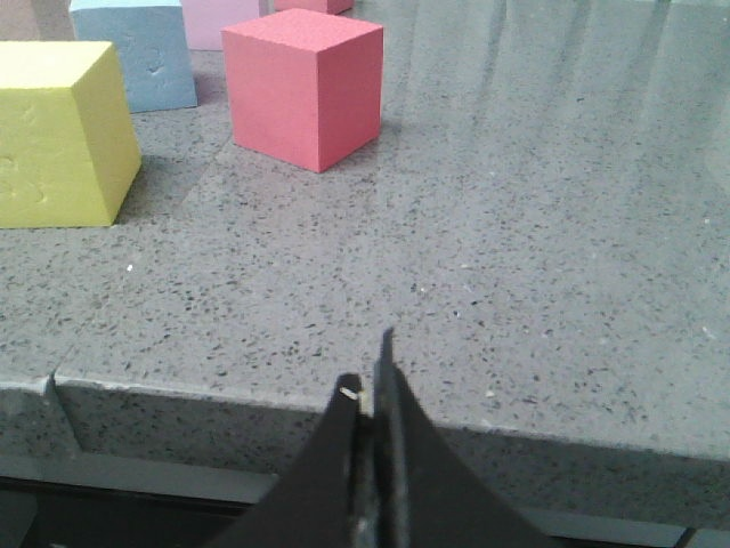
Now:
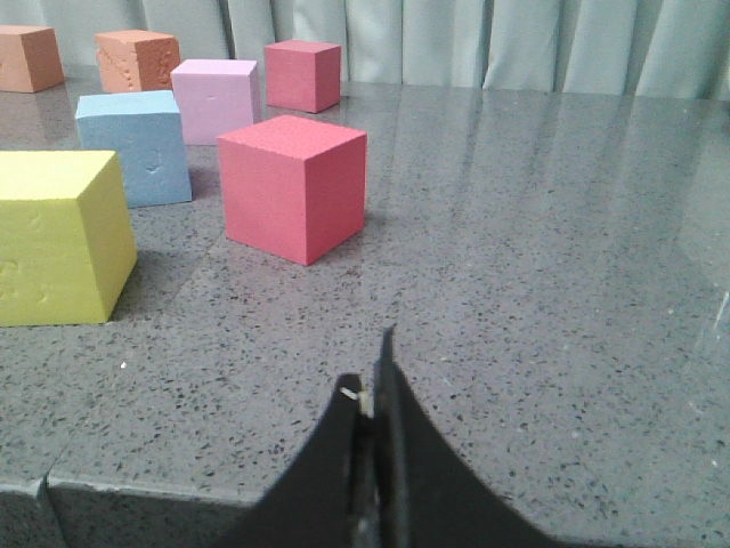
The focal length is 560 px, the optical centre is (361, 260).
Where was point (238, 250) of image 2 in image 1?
[247, 156]
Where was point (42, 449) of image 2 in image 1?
[48, 348]
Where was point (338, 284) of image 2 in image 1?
[352, 192]
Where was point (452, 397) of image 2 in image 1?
[473, 304]
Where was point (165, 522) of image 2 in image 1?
[178, 420]
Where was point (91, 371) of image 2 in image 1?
[97, 273]
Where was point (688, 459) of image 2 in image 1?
[722, 367]
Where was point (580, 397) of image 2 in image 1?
[608, 305]
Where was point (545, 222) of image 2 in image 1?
[574, 130]
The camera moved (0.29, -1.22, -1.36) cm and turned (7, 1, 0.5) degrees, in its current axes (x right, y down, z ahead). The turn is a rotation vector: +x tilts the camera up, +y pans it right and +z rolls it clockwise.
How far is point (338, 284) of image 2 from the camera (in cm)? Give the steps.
Same point in image 1: (352, 192)
Lens distortion: small
Without the rotation = (352, 192) rotated by (-7, -1, -0.5) degrees = (342, 261)
Parallax in y = 261 − 284 = -23 px
Pixels from centre = 261 − 260 = 1 px
Depth = (focal length × move down − pixels from centre × move ahead) / parallax = (560 × (-1.22) − 1 × (-1.36)) / (-23) = (-683.2 − (-1.36)) / (-23) = -681.84 / (-23) = 29.6 cm
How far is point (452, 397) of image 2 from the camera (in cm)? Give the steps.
Same point in image 1: (473, 304)
Lens distortion: small
Without the rotation = (473, 304) rotated by (-7, -1, -0.5) degrees = (465, 373)
Parallax in y = 373 − 397 = -24 px
Pixels from centre = 373 − 260 = 113 px
Depth = (focal length × move down − pixels from centre × move ahead) / parallax = (560 × (-1.22) − 113 × (-1.36)) / (-24) = (-683.2 − (-153.68)) / (-24) = -529.52 / (-24) = 22.1 cm
